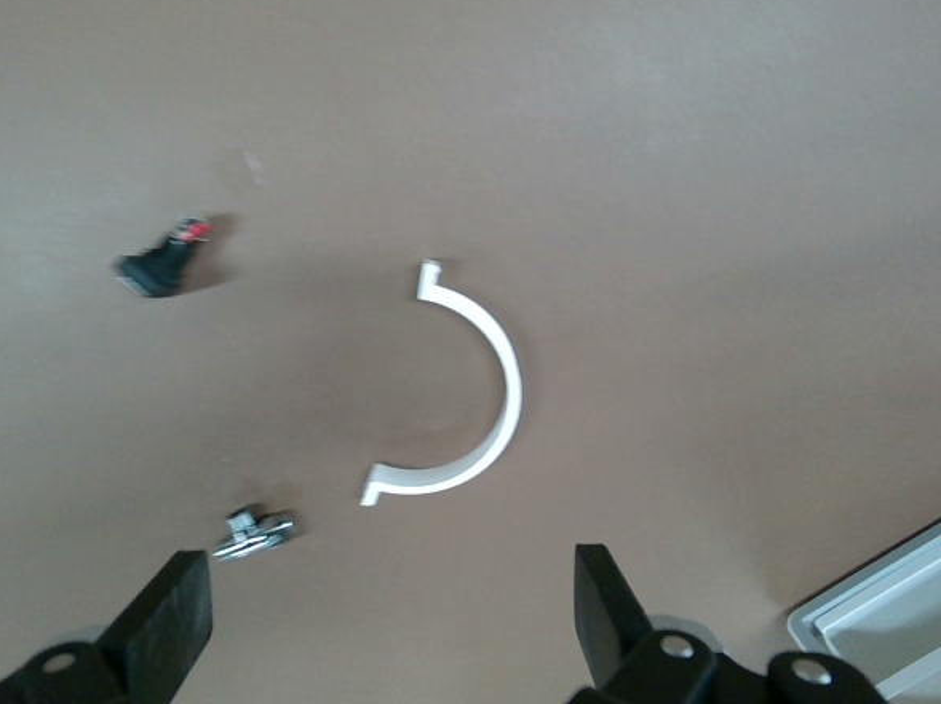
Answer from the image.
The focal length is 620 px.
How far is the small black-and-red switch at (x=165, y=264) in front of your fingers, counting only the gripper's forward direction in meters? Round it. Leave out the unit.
0.27
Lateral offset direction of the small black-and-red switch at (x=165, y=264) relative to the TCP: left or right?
left
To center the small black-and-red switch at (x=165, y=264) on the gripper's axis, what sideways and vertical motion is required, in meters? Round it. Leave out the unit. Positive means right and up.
[-0.17, 0.08]
